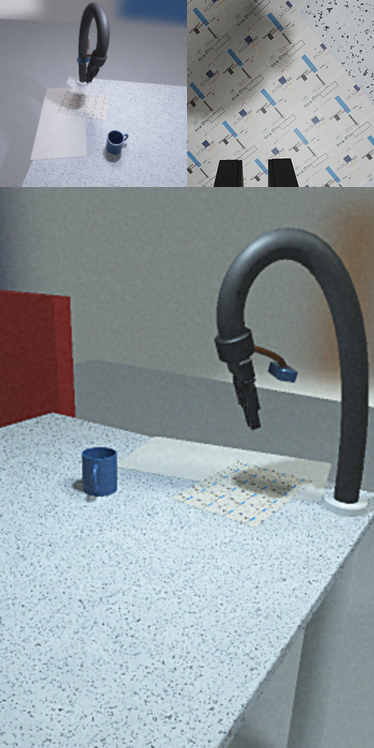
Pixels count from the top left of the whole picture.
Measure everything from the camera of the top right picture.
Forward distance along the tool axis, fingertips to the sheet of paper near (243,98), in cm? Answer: Approx. 16.1 cm.
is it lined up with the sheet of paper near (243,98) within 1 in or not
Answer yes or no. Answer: no
